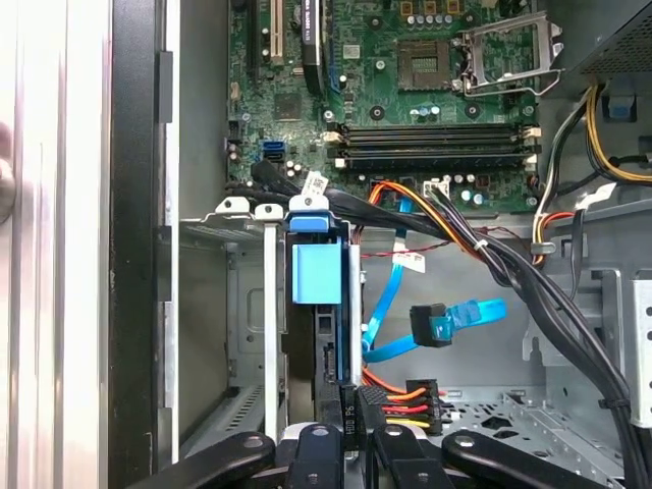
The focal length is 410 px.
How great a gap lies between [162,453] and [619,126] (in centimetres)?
38.8

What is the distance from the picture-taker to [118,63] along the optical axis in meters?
0.168

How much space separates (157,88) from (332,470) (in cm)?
16.0

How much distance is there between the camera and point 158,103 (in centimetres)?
17.1

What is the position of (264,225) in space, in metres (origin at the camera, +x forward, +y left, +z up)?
(0.182, 0.027, 0.011)

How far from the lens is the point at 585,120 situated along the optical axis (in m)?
0.296

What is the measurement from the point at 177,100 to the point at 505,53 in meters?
0.268

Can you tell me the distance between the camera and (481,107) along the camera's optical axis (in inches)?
12.49

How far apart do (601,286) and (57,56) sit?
498 mm

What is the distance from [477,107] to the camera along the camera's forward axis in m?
0.317

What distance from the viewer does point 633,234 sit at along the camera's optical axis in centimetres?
21.2

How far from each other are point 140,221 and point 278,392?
0.095 m

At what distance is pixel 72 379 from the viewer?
343 mm

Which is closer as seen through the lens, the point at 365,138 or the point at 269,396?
the point at 269,396

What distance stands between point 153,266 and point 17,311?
0.272 metres

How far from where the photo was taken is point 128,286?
0.164m

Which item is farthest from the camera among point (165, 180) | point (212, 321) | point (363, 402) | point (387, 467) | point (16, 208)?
point (16, 208)

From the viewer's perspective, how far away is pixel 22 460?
0.342 metres

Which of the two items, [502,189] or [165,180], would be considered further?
[502,189]

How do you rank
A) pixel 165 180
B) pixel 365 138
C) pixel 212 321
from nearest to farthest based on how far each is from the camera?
pixel 165 180 < pixel 212 321 < pixel 365 138

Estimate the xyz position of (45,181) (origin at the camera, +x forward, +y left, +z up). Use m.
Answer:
(0.352, 0.245, 0.059)

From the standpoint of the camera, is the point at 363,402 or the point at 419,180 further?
the point at 419,180

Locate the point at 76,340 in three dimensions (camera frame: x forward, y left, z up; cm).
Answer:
(34.5, 21.2, -7.9)
